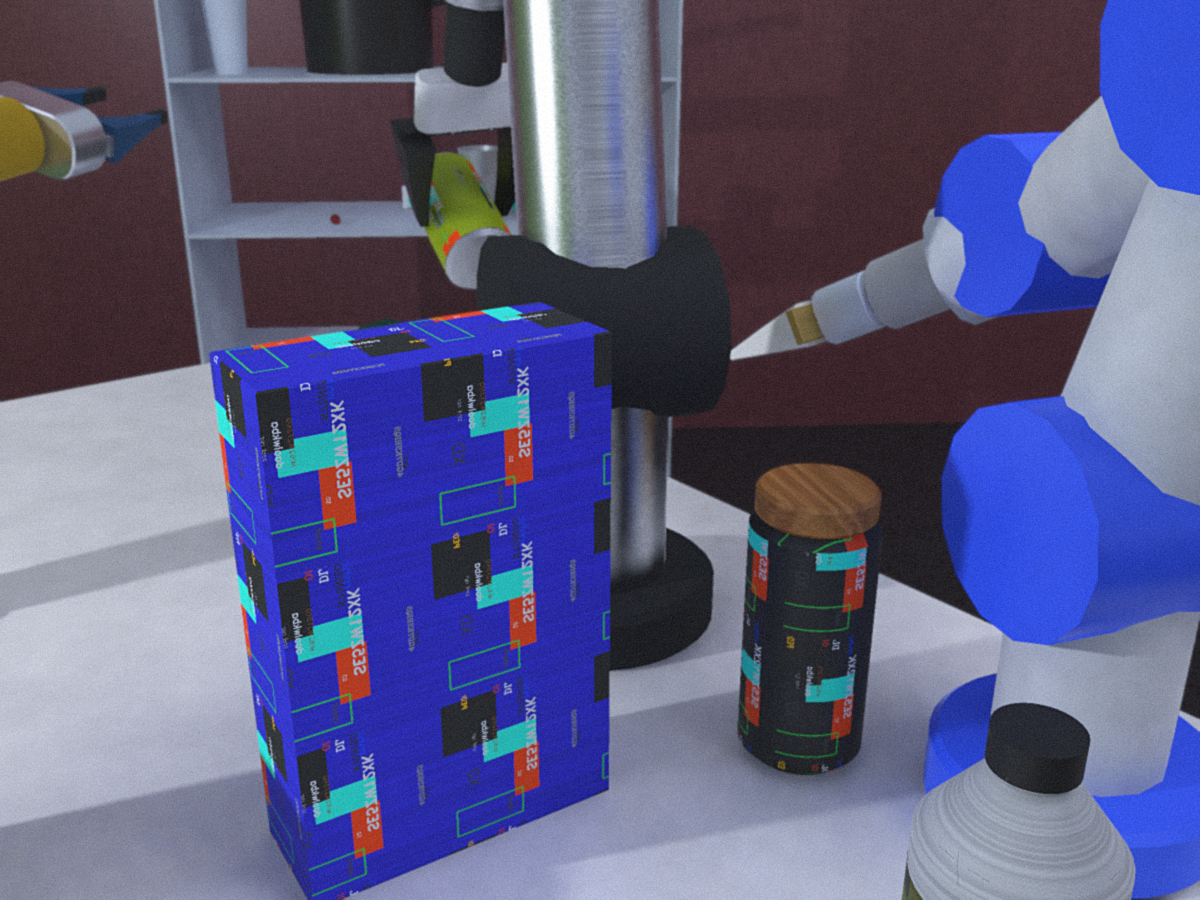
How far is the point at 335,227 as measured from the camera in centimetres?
176.4

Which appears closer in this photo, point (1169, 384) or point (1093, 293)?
point (1169, 384)

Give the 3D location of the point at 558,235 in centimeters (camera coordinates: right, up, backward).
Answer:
(-2.2, 11.3, -60.8)

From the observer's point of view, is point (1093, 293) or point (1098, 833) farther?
point (1093, 293)

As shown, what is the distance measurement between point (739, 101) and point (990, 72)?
57.1 cm

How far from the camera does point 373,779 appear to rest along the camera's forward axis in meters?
0.481

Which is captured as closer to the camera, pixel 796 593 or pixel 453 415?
pixel 453 415

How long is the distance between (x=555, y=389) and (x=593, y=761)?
191mm

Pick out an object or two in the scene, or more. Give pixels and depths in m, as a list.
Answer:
- box (422, 581): 0.463 m
- jar (808, 616): 0.533 m

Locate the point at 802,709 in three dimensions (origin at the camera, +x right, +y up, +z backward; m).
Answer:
(0.097, -0.124, -0.552)

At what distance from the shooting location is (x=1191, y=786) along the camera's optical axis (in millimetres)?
510

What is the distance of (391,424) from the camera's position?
0.434m

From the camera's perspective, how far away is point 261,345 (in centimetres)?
45.5

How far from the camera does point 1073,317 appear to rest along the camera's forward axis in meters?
2.824

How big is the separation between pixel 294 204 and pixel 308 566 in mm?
1642

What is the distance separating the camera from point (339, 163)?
8.436 ft

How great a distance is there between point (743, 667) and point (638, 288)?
20.3cm

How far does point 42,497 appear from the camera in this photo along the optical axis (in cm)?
88.6
